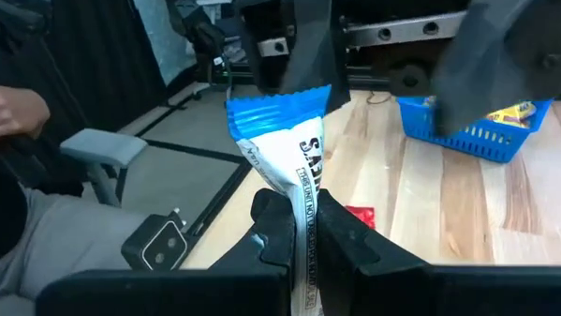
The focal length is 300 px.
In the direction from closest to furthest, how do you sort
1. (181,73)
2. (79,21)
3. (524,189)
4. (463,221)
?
(463,221)
(524,189)
(79,21)
(181,73)

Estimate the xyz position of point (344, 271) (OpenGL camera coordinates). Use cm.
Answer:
(1.4, -2.5, -6.9)

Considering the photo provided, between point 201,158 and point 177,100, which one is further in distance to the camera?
point 177,100

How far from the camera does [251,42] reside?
177mm

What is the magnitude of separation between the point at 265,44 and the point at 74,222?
40.4 centimetres

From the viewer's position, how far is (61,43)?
1.720 m

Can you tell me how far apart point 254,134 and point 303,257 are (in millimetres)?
38

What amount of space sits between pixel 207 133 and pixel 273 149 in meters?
2.174

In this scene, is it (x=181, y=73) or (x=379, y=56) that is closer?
(x=379, y=56)

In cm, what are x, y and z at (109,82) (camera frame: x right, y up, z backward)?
(-116.2, 51.4, -204.1)

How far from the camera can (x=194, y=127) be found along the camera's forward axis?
2.294 meters

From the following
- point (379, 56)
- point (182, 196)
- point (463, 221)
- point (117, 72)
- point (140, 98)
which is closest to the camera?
point (379, 56)

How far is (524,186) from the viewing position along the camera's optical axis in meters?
0.328

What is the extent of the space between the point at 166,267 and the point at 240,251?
0.817 feet

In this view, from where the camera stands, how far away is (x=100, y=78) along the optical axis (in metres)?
1.981

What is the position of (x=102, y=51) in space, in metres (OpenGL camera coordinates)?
(-1.156, 0.693, -1.950)

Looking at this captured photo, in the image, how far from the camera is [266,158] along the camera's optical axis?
0.086 meters

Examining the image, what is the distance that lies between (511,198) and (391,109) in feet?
0.732

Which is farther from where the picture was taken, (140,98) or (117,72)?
(140,98)

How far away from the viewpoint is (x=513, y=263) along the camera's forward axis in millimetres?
261

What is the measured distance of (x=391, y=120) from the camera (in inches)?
18.41

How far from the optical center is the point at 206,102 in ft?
8.601
